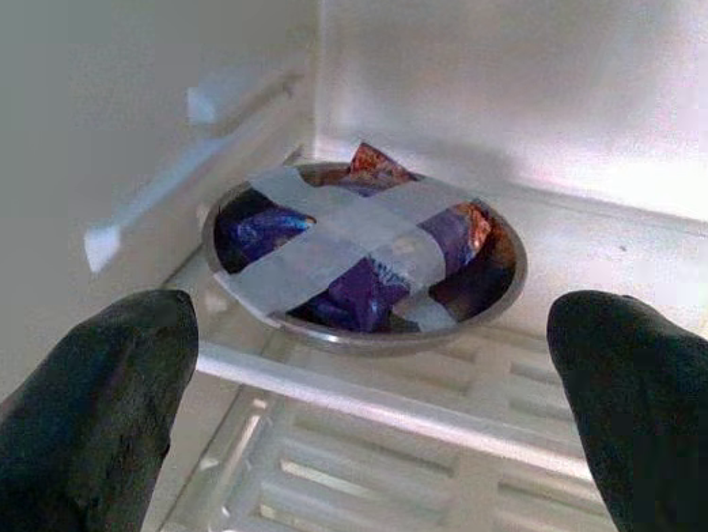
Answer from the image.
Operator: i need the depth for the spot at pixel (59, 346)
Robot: 7.2cm
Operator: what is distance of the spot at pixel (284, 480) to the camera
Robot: 34.4cm
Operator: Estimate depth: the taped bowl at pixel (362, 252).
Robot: 23.8cm
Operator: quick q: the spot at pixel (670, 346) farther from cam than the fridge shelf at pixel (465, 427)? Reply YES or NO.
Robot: NO
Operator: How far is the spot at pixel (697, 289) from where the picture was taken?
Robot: 40.3cm
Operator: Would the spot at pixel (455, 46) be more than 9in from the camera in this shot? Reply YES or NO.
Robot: YES
